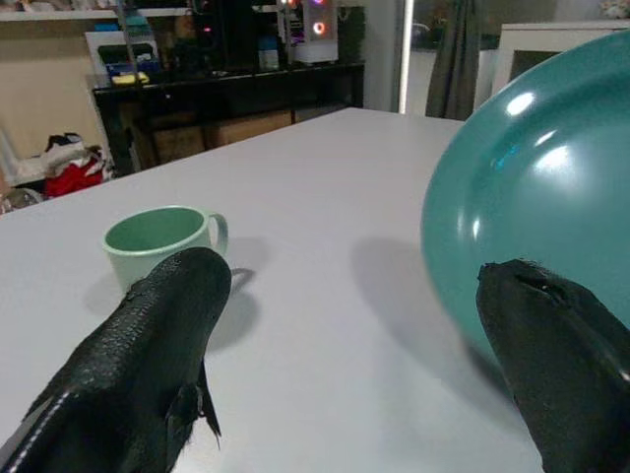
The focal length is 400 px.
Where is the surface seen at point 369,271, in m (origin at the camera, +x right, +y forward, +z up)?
(0.048, 0.373, -0.034)

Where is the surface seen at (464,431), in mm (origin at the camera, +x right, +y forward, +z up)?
(84, 229, -113)

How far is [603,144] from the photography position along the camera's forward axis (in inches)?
9.05

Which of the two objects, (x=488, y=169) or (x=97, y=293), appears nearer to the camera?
(x=488, y=169)

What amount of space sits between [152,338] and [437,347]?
25.5 centimetres

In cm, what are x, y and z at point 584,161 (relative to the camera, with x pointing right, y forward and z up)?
(15.6, 23.5, 4.3)

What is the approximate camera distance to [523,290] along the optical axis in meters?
0.082

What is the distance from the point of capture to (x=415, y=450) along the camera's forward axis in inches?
8.71

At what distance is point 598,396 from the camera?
0.063 m

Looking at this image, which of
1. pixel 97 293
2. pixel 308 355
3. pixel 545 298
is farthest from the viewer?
pixel 97 293

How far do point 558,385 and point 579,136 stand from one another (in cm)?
22.0

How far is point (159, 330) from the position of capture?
0.067 meters

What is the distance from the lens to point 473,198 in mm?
265

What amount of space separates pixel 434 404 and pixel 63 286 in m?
0.346

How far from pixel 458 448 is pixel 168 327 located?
0.687 feet

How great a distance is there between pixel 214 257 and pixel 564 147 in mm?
238

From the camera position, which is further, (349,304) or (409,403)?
(349,304)

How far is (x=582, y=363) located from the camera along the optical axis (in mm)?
67

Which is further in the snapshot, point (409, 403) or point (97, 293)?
point (97, 293)

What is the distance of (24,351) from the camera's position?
30.7cm

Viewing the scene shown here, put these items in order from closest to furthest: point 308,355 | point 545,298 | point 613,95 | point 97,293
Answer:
point 545,298, point 613,95, point 308,355, point 97,293

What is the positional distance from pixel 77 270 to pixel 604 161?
45.1cm

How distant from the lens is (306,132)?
0.860 metres
